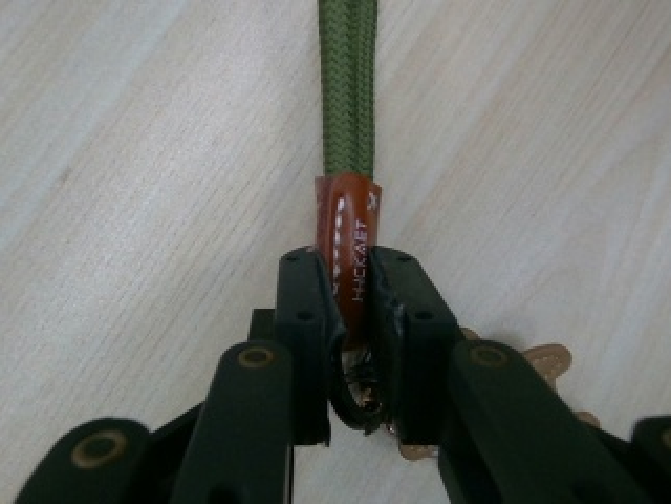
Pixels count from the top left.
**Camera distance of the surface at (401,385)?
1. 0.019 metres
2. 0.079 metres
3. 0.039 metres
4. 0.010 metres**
2

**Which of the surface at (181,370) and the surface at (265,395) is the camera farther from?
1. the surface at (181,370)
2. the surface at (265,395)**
1

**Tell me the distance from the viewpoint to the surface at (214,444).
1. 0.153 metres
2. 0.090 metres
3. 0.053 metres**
3

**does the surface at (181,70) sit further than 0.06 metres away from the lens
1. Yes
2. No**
1

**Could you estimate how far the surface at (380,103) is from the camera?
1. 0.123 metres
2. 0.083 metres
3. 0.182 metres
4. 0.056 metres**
1

